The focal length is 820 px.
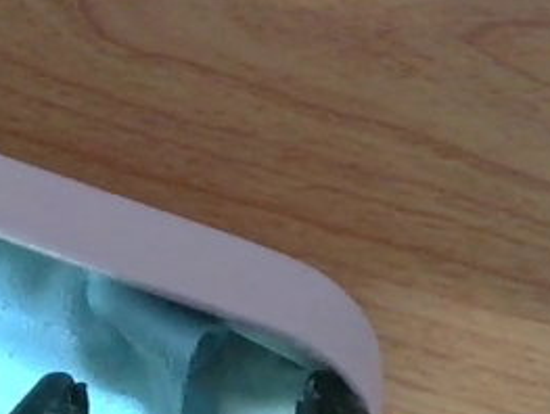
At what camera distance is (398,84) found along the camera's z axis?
12.0 cm

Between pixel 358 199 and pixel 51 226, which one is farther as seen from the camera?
pixel 358 199

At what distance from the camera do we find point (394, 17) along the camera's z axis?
118 mm

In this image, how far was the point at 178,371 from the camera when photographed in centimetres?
11.2

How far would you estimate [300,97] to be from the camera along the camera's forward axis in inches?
4.75

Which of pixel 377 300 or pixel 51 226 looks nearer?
pixel 51 226

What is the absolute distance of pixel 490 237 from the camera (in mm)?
123

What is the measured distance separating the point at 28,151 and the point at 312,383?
6.0 cm

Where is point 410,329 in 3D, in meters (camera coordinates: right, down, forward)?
(0.020, 0.018, 0.125)

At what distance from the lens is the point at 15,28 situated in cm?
12.1

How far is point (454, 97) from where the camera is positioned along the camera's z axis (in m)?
0.120

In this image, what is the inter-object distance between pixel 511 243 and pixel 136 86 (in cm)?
5.9

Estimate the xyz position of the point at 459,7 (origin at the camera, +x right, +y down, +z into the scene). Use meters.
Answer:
(0.026, -0.028, 0.118)

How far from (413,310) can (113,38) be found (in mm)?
60

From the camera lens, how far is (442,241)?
0.123 metres

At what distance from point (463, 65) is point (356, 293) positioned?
0.120ft

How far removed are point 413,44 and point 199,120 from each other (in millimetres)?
33

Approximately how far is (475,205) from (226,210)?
3.6 cm

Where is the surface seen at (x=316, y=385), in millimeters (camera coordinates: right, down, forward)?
(4, 19, 91)

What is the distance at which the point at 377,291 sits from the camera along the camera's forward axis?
0.125 meters
